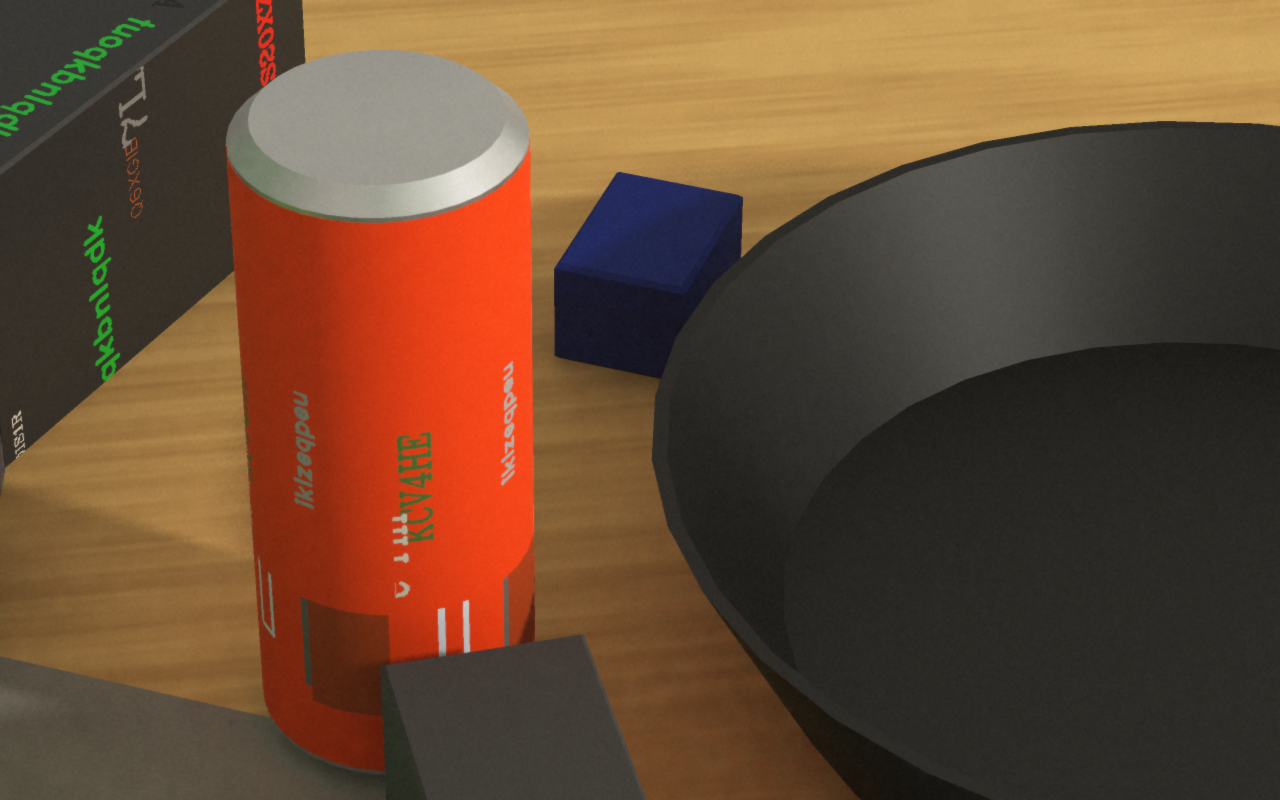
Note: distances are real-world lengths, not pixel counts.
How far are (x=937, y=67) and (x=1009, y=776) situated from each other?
270mm

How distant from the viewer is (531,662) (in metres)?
0.647

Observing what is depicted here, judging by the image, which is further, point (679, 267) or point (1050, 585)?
point (679, 267)

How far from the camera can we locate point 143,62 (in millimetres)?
767

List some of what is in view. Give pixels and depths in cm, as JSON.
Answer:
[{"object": "can", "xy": [382, 379], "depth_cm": 62.8}]

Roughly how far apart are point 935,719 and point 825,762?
0.076 ft

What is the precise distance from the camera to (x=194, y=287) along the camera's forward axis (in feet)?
2.667

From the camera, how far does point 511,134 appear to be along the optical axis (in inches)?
24.62

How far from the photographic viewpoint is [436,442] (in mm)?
639

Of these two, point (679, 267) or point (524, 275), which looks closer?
point (524, 275)

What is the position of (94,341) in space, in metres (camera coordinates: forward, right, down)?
(0.782, -0.119, -0.013)

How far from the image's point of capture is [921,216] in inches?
30.78

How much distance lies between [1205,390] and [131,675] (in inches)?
9.54

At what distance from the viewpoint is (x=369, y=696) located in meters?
0.671

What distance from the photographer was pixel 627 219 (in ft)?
2.625

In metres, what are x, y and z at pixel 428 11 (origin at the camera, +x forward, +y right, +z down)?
(0.925, -0.054, -0.100)

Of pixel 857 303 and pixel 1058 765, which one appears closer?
pixel 1058 765
